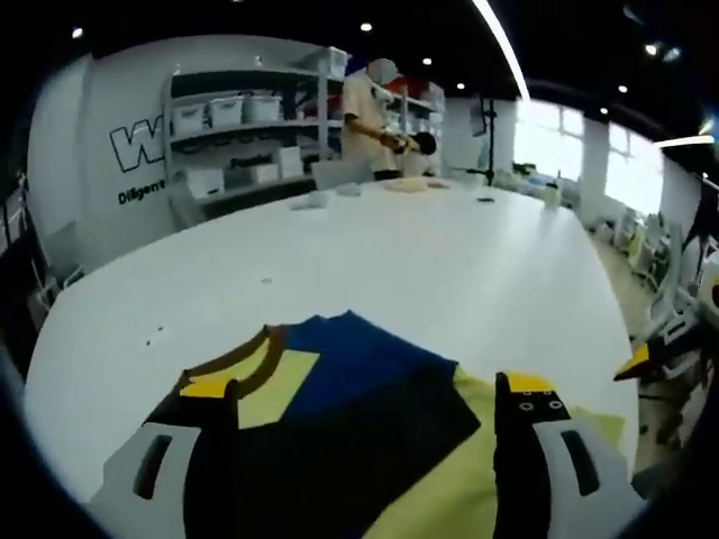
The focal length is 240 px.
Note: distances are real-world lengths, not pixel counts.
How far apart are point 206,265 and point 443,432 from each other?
50.9 centimetres

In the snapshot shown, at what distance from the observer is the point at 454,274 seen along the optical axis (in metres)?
0.395

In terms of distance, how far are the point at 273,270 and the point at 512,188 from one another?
10.308 feet

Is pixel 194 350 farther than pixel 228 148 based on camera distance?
No

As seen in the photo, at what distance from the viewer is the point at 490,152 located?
1582 mm

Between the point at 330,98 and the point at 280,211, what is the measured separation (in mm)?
2581

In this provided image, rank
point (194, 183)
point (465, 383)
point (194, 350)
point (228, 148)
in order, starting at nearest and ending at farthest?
1. point (465, 383)
2. point (194, 350)
3. point (194, 183)
4. point (228, 148)

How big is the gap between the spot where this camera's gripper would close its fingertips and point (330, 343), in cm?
13.8

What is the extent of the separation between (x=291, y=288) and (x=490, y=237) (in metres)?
0.498

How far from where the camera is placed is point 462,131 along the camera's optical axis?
14.879 feet

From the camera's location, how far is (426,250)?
18.94 inches

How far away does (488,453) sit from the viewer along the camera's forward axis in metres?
0.132

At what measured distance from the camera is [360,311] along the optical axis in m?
0.311

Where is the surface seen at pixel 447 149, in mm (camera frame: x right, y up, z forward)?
(1938, 2783, 4847)

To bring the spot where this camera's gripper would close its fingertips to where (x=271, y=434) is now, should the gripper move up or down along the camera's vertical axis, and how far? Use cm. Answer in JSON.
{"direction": "down", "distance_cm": 8.7}

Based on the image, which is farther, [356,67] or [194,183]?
[356,67]

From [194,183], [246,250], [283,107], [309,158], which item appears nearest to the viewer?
[246,250]

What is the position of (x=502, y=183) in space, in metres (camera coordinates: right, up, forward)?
(1.793, 1.110, 2.587)

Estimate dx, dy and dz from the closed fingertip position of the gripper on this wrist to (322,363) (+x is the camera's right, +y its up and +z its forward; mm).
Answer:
(-40, -46, 105)

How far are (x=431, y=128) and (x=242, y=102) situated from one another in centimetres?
354.5

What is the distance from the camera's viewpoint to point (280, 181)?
1997 millimetres

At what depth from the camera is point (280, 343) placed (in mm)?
250

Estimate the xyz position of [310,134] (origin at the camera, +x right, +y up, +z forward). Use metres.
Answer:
(-0.692, 1.728, 2.659)

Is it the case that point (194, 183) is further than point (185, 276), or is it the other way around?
point (194, 183)

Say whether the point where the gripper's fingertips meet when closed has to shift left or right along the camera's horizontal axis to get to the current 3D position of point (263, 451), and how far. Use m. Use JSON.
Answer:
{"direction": "left", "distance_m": 0.079}

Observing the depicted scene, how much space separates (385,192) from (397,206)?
0.901 ft

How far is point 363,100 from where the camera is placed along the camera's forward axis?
1246 millimetres
